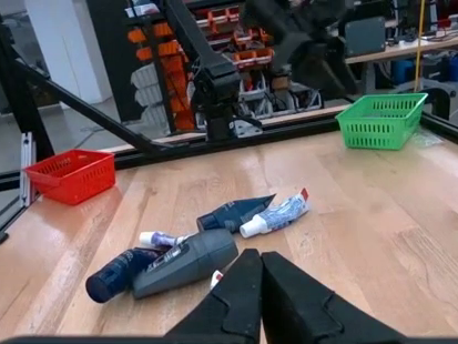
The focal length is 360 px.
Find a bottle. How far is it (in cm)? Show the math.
Position in the image: (283, 214)
Opposite edges: (243, 236), (306, 200)
Span in the image = sqrt((306 - 243)^2 + (236 - 200)^2) = 73 px
Physical span ≈ 9.0 cm
Distance from the camera = focal length * physical span / span in the image = 360 * 9.0 / 73 = 44.4 cm
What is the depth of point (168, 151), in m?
0.728
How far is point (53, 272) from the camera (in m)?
0.430
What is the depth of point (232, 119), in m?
0.724
